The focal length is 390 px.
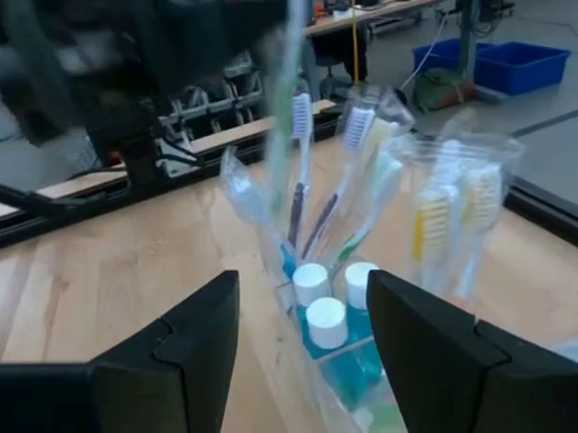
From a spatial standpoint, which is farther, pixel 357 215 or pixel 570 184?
pixel 570 184

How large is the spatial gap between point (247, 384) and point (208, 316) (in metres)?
0.25

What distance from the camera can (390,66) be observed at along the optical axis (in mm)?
3491

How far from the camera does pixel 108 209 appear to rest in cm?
57.8

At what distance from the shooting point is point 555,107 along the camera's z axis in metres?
2.44

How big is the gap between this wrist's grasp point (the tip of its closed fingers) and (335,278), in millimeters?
163

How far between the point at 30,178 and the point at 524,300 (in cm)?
337.5

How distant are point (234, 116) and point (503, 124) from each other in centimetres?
158.7

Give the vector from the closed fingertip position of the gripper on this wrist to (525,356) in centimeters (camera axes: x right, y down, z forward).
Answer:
(3.3, 0.3, -4.7)

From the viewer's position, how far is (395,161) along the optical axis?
0.20 metres

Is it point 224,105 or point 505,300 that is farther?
point 224,105

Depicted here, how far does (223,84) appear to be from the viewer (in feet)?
6.97

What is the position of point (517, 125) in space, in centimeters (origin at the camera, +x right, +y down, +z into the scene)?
(132.2, -52.9, 234.1)

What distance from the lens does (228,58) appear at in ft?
0.69

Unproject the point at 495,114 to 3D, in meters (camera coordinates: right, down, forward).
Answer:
(1.280, -0.634, 2.499)

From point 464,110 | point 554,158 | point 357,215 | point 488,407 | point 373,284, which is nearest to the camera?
point 488,407

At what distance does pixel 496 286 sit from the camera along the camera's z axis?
13.43 inches

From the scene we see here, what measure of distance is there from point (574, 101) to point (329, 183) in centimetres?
263.1

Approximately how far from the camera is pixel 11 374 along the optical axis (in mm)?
33

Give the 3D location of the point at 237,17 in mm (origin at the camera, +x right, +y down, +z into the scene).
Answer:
(-27, -103, 200)

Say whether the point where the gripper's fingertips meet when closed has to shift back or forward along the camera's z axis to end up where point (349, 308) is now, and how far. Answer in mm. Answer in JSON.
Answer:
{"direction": "forward", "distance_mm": 136}

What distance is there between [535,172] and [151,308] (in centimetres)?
203.6

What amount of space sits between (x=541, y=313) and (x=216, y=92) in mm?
2056

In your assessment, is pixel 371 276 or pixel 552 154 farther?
pixel 552 154

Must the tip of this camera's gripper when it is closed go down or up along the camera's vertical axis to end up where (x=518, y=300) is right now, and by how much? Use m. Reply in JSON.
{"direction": "down", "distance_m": 0.049}

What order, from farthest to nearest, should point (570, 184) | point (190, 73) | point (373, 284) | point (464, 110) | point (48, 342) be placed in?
point (464, 110) → point (570, 184) → point (48, 342) → point (190, 73) → point (373, 284)

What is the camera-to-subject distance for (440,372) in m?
0.07
